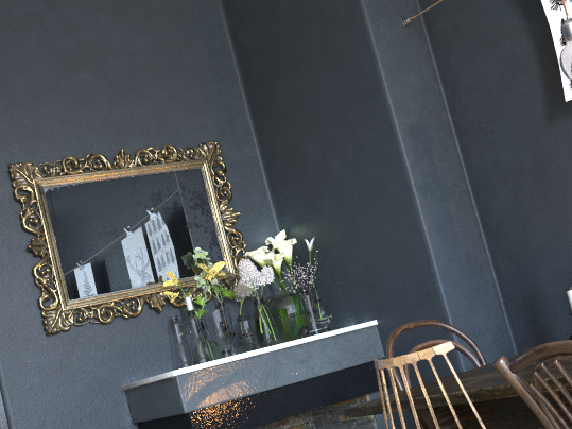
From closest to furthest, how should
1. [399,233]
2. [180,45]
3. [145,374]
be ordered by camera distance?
1. [399,233]
2. [145,374]
3. [180,45]

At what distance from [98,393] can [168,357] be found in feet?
1.20

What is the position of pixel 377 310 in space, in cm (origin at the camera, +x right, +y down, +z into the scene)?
(40, 43, 415)

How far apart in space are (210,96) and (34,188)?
41.5 inches

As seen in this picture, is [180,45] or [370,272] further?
[180,45]

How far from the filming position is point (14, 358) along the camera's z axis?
397 centimetres

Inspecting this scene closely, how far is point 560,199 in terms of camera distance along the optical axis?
355cm

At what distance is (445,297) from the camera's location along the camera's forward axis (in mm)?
3755

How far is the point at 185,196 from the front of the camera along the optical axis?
4.53 metres

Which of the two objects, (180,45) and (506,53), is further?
(180,45)

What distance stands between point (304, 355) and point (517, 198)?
109cm

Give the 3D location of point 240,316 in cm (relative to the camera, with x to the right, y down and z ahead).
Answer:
(-22, 49, 446)

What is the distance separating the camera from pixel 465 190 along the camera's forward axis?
395 centimetres

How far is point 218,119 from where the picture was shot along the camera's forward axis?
4749 millimetres

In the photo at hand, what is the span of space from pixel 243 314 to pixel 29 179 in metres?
1.18

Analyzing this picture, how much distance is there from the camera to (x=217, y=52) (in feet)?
15.9

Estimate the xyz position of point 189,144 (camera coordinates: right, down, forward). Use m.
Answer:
(-0.47, -0.34, 4.64)

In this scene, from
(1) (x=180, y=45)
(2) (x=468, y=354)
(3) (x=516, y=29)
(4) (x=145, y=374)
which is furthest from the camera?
(1) (x=180, y=45)

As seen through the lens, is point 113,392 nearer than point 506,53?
No

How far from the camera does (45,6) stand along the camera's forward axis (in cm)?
445

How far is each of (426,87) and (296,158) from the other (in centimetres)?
81

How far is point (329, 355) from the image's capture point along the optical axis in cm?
401

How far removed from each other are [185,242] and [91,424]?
946mm
